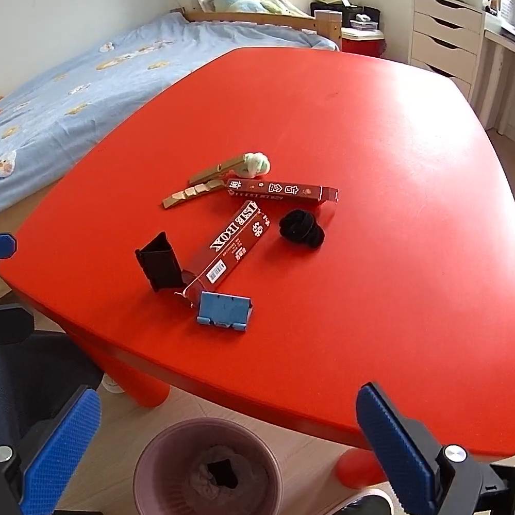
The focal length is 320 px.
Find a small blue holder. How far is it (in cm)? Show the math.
Location: (225, 313)
Endpoints: (198, 307), (249, 315)
Apparent size = sqrt((249 - 198)^2 + (315 - 307)^2) = 52 px
True size ≈ 3.3 cm
Depth = focal length * true size / apparent size = 320 * 3.3 / 52 = 20.3 cm
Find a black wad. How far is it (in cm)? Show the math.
Location: (301, 228)
Endpoints: (280, 220), (324, 235)
Apparent size = sqrt((324 - 280)^2 + (235 - 220)^2) = 46 px
True size ≈ 3.4 cm
Depth = focal length * true size / apparent size = 320 * 3.4 / 46 = 23.7 cm
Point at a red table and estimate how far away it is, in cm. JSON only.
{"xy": [407, 286], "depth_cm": 19.7}
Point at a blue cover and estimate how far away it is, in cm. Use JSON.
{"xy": [82, 95], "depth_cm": 74.8}
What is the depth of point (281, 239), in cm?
23.4
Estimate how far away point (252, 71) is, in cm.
45.7
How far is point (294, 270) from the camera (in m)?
0.218
